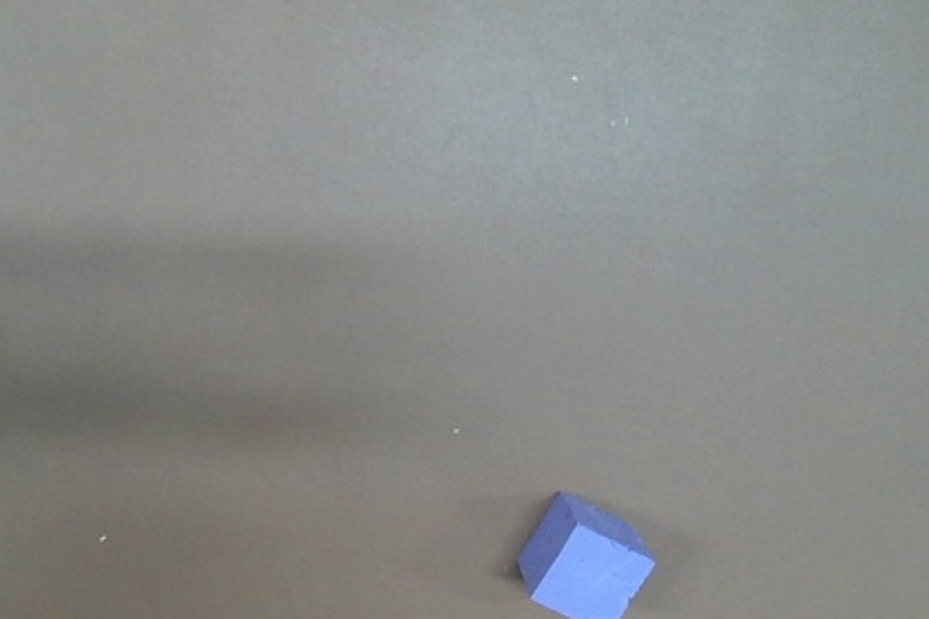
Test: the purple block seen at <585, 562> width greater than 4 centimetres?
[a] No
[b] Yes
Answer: b
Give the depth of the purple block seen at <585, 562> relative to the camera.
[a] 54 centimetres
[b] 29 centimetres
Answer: a
